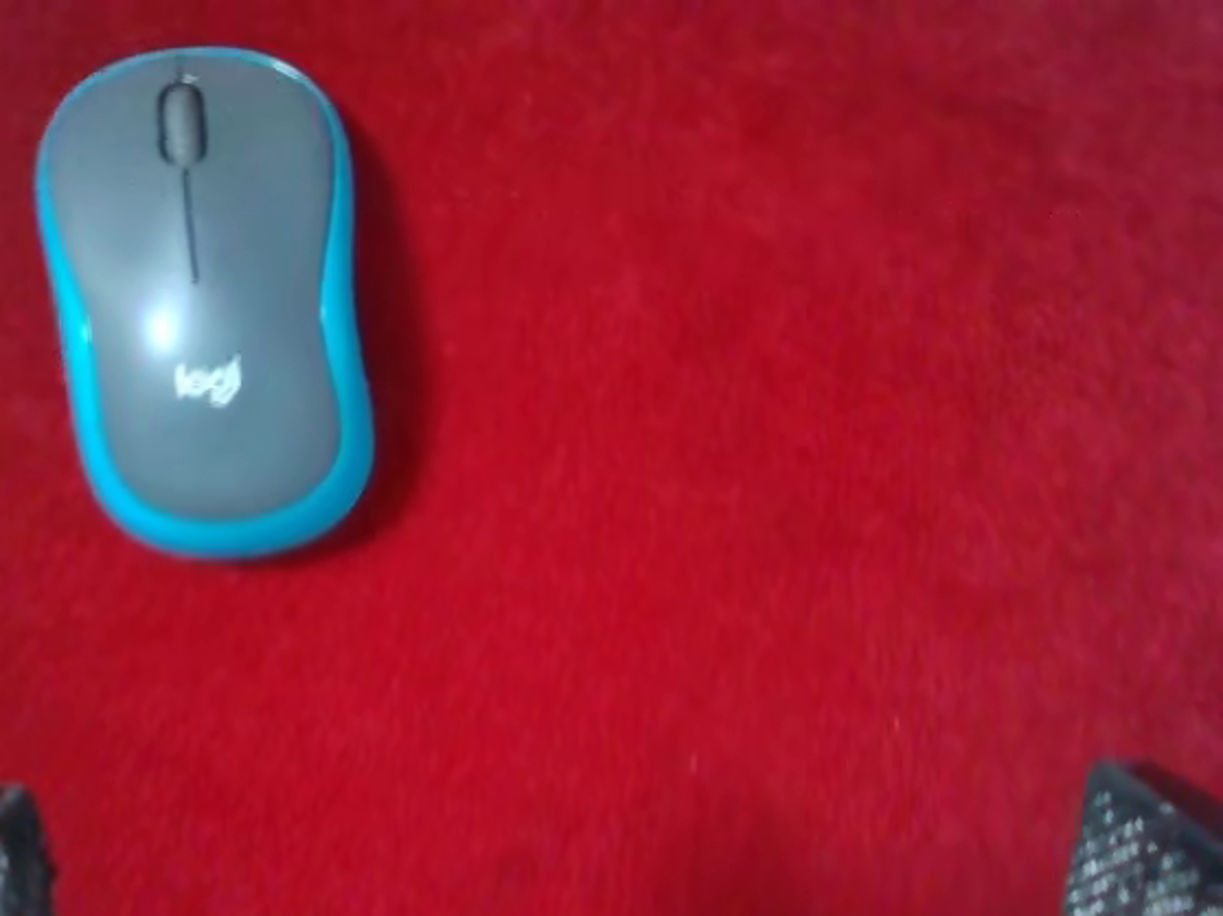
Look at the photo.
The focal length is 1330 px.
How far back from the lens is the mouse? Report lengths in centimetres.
roughly 24.0 cm
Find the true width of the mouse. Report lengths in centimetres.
roughly 5.4 cm
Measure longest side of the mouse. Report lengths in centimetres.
roughly 9.4 cm
